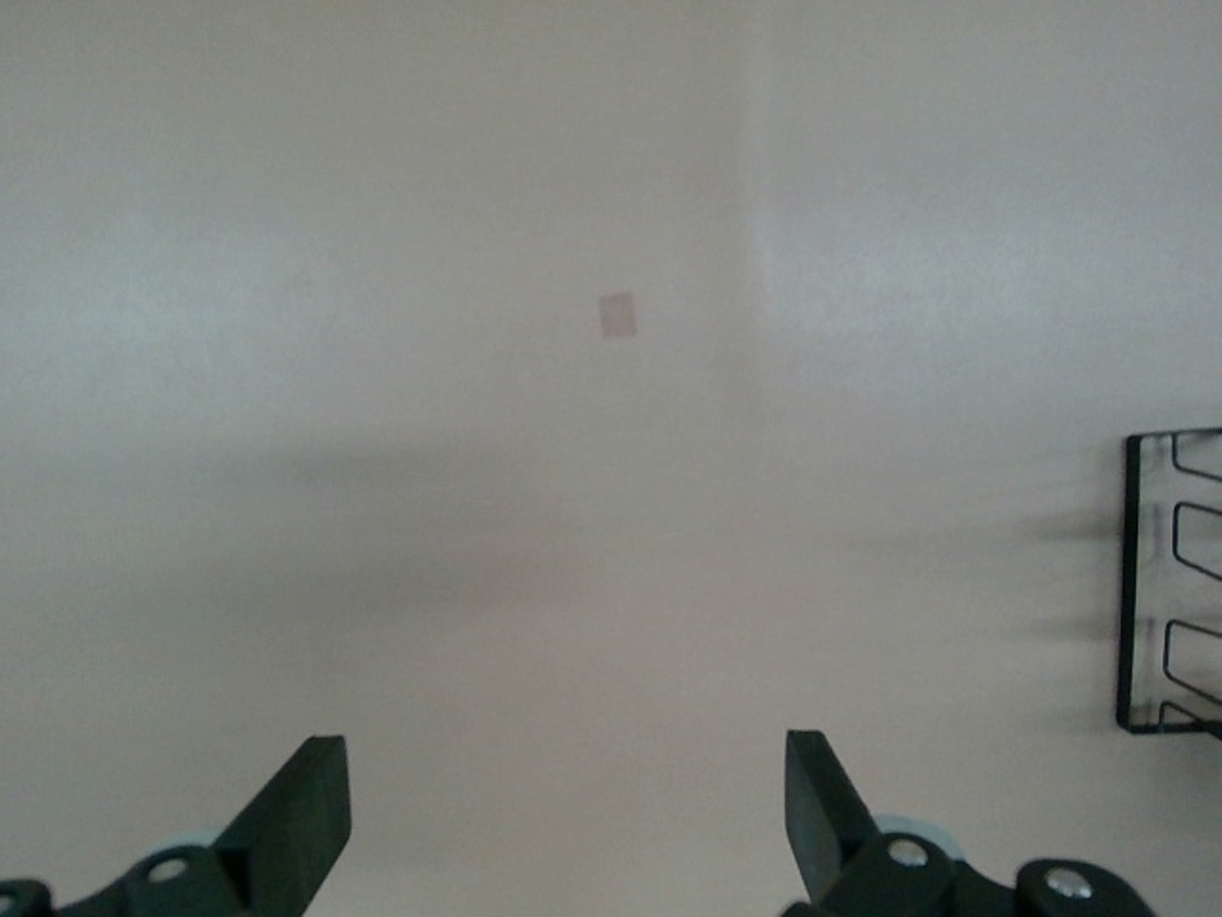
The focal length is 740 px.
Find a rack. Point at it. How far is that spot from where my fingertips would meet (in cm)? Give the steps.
Where the fingertips would meet: pixel (570, 746), depth ≈ 16.4 cm
Rack: pixel (1146, 574), depth ≈ 53.9 cm
Ahead = object depth − fingertip depth = 53.9 − 16.4 = 37.5 cm
Right of the fingertips ≈ 40.0 cm
Down from the fingertips ≈ 1.7 cm
Straight-line distance = √(ahead² + right² + down²) = √(37.5² + 40.0² + 1.7²) = 54.9 cm
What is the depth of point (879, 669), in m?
0.553
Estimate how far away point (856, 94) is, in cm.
49.4
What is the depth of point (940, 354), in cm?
51.9
